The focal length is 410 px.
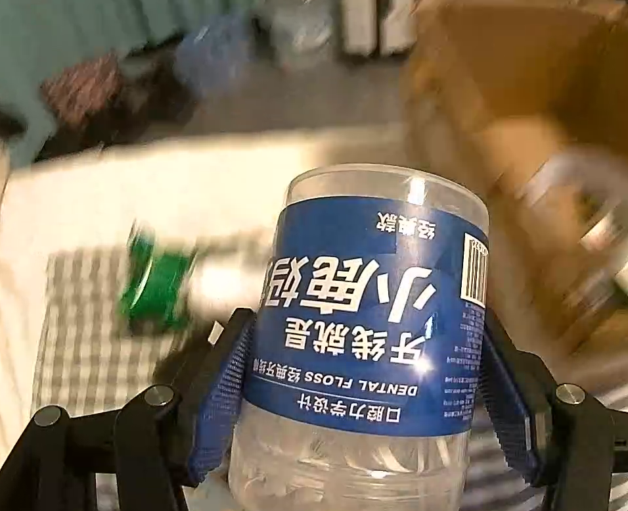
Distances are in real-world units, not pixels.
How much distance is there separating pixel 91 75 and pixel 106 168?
53.54 inches

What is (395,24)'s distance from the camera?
1.318m

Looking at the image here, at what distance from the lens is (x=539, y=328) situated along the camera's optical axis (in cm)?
16.0

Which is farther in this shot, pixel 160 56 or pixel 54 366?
pixel 160 56

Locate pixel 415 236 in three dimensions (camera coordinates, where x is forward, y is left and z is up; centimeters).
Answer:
(9.0, -2.3, 0.4)

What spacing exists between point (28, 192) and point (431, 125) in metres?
0.476

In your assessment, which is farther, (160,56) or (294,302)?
(160,56)

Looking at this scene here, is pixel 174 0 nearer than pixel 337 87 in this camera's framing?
No

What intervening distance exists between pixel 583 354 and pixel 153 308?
0.925 ft

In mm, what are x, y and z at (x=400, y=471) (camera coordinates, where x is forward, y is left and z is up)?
(79, -18, -48)

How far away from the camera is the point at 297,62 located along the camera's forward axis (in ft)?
4.870

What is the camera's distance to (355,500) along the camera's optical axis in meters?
0.078

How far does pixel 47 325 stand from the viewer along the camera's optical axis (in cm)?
31.0

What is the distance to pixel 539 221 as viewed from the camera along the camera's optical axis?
0.147 m

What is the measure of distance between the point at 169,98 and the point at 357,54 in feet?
2.568

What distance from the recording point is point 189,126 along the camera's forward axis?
1382 mm

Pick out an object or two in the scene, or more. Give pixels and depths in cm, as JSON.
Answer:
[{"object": "checked cloth", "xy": [83, 340], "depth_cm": 30.7}, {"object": "dental floss jar", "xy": [371, 354], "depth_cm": 8.5}, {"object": "green packet", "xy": [157, 282], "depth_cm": 29.5}, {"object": "cardboard box", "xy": [608, 104], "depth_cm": 30.8}]

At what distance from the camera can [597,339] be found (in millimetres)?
132
